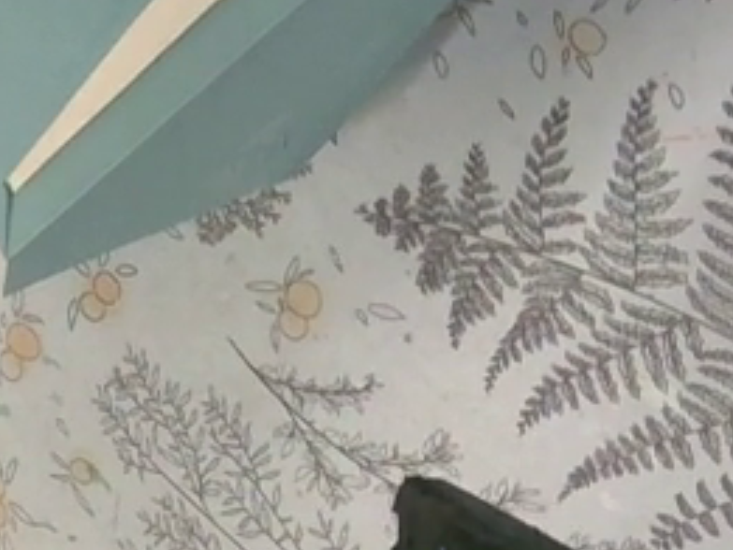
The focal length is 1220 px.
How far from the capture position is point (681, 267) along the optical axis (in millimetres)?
285

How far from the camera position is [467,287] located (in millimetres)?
304

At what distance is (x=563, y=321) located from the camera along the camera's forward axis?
297mm

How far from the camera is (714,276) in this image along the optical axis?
283mm

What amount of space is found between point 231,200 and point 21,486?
12.1 cm

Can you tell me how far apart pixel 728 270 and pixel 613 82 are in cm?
4.6

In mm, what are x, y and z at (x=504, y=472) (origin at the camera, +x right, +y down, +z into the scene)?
(31, 48, 308)

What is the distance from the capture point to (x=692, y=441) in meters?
0.290

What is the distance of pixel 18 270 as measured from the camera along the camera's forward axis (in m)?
0.348

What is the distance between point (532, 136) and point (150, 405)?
12.8 cm

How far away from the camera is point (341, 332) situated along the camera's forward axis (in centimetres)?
31.7

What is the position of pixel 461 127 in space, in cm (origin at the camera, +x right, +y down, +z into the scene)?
(2.0, -3.4, 29.7)

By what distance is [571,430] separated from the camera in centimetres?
30.0

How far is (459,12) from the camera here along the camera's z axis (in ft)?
0.962

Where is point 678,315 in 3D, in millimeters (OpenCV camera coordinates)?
(64, 9, 287)

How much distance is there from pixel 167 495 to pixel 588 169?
5.76 inches
